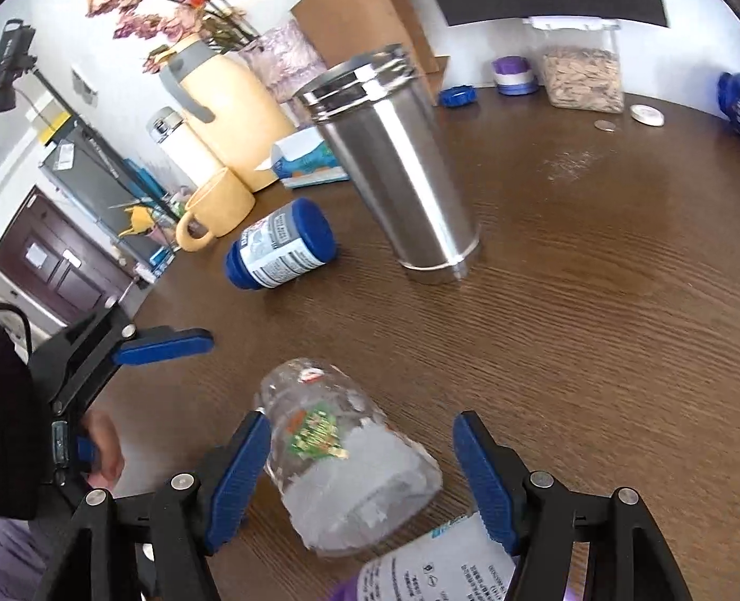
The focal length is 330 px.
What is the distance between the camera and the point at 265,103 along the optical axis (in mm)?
429

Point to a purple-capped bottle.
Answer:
[437,600]

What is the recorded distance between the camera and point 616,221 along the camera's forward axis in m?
0.181

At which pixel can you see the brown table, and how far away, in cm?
[606,314], 15.1 cm

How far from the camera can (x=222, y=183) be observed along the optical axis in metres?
0.433

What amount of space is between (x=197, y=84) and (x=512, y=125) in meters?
0.427

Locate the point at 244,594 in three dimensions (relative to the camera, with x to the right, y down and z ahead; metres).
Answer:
(-0.083, 0.192, 0.136)

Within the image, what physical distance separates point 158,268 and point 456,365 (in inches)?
111.09

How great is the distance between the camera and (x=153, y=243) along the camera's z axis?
2.227 meters

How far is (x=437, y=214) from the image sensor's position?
181 mm

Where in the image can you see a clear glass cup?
[336,462]

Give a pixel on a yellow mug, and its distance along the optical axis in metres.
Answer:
[217, 208], 0.441 metres

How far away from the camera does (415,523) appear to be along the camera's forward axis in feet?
0.442

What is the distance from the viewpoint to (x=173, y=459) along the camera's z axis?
0.787ft

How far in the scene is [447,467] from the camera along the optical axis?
14.7 centimetres

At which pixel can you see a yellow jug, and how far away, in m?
(230,113), 0.402 m

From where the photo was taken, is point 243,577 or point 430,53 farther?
point 430,53

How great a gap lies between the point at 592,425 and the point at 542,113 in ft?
1.136

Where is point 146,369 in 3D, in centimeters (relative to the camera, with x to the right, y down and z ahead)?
(-30.7, 8.8, 36.4)

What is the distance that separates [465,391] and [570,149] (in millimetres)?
252

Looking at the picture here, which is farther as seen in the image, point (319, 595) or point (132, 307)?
point (132, 307)

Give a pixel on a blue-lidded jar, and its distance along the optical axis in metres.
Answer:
[283,248], 0.255 metres

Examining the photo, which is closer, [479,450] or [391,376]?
[479,450]
